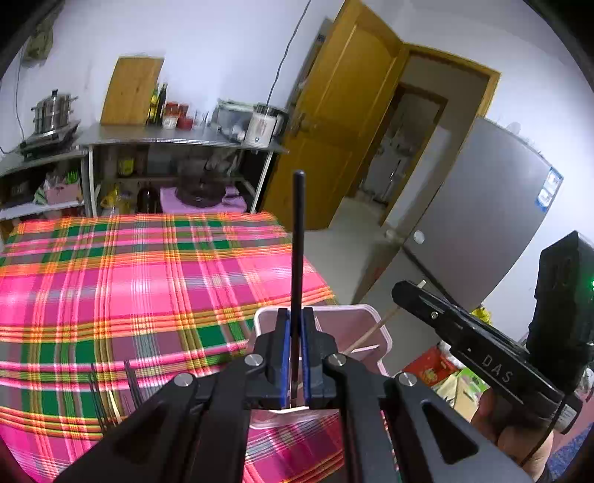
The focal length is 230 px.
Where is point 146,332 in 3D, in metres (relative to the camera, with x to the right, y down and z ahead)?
(-0.207, 0.109, 0.261)

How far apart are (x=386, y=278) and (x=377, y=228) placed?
182.1 centimetres

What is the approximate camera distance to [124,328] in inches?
9.76

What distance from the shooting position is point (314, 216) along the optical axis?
198.3cm

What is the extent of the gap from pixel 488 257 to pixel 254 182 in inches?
54.19

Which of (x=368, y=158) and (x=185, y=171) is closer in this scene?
(x=185, y=171)

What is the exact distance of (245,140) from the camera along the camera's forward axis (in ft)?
3.722

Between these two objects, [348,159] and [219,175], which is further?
[348,159]

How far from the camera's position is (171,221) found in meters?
0.466

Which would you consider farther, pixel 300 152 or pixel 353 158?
pixel 353 158

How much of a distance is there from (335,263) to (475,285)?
1.167 metres

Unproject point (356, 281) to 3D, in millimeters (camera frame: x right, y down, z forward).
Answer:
(497, 204, 1748)

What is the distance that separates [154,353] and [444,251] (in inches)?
42.17

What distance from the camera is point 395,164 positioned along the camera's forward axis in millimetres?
3466

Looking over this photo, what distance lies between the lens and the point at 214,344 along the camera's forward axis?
298mm

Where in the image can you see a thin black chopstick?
(298, 238)

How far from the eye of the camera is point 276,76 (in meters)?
1.250

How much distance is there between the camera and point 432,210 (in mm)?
893
